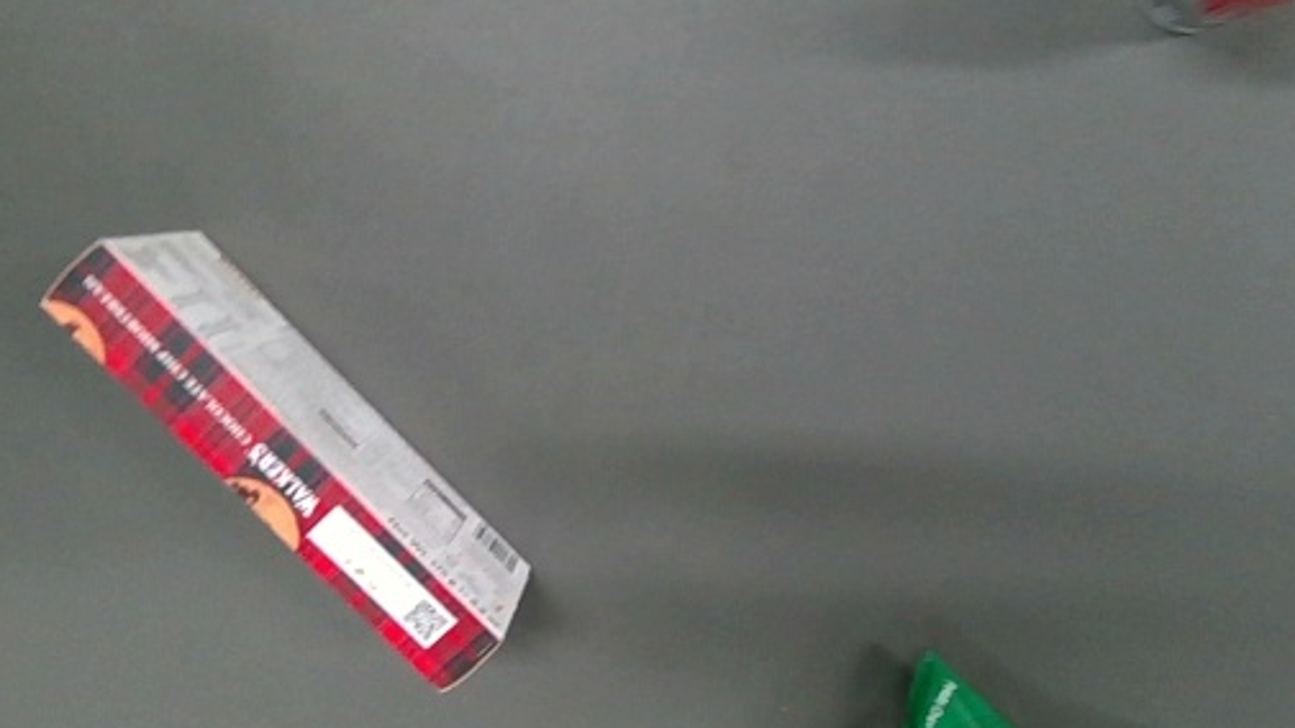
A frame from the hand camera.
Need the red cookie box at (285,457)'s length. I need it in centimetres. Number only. 23.9
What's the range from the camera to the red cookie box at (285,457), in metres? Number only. 0.420
